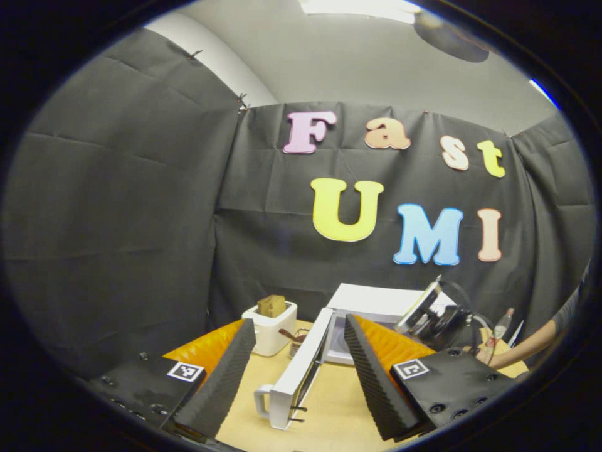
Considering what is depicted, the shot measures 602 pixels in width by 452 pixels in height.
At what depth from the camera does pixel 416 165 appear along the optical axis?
0.90 metres

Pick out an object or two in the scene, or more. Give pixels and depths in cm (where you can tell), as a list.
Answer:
- white microwave [377, 299]: 57.3 cm
- white toaster [269, 329]: 54.8 cm
- small bottle [503, 321]

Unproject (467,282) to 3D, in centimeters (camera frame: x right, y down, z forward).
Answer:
(87.2, 32.9, 73.7)

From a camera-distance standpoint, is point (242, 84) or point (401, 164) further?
point (242, 84)

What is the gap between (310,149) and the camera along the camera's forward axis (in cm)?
104.0

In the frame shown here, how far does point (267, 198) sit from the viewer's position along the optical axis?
1017mm

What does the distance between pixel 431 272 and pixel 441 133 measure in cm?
94.1

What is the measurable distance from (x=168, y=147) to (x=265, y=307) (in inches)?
34.34

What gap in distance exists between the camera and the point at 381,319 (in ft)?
1.48

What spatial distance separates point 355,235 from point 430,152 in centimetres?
71.2

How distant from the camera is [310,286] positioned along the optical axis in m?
0.92

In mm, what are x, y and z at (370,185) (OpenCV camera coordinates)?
(345, -227, 929)

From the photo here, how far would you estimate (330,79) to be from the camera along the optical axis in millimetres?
1876

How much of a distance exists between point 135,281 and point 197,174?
2.109 feet

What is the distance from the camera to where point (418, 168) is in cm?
89.8

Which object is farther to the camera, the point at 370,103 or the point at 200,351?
the point at 370,103

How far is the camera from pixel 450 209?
82.1cm

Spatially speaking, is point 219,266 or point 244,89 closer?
point 219,266
